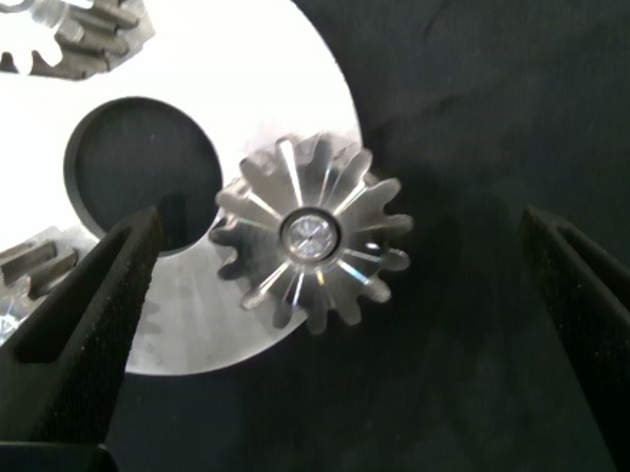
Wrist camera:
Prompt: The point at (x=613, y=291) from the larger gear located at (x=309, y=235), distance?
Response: 2.6 in

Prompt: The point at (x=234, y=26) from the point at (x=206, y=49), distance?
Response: 0.4 in

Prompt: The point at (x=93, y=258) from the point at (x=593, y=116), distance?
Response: 5.6 in

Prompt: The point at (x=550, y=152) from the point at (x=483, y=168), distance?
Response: 0.8 in

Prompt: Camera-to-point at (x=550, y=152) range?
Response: 5.6 in

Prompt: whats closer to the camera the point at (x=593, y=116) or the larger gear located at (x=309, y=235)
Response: The larger gear located at (x=309, y=235)

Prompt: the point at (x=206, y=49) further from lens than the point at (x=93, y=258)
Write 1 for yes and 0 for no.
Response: 1

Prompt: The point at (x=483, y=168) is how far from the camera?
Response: 5.7 in

